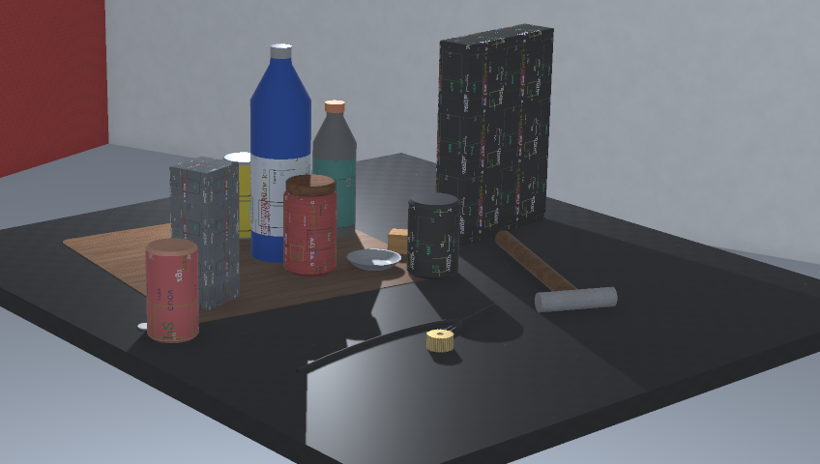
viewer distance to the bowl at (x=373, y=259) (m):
2.58
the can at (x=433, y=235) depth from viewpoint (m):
2.48
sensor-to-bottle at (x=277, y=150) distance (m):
2.52
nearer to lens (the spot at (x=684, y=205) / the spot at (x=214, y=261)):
spot at (x=214, y=261)
